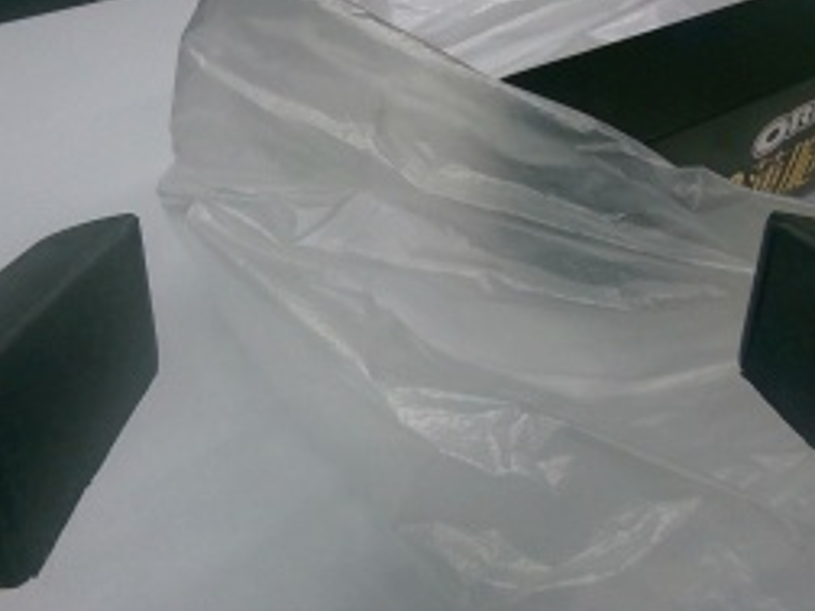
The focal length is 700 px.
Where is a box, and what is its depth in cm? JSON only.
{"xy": [774, 92], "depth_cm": 19.7}
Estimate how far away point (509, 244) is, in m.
0.144
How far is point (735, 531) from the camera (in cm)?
11.6
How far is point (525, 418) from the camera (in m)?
0.124
